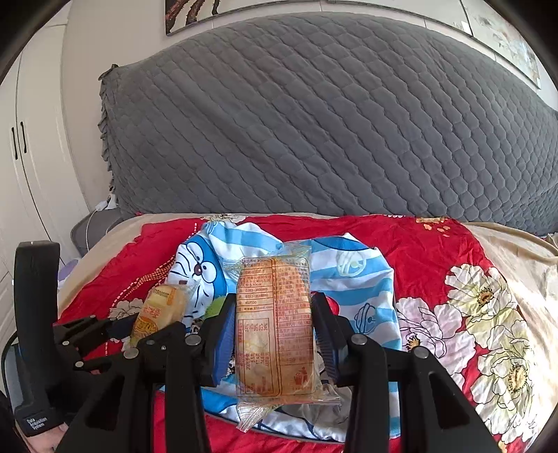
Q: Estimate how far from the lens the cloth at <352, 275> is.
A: 0.253 m
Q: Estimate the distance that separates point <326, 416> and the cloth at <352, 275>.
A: 0.169 m
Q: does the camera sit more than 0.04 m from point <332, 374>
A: yes
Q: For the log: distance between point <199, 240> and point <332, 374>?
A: 0.281 m
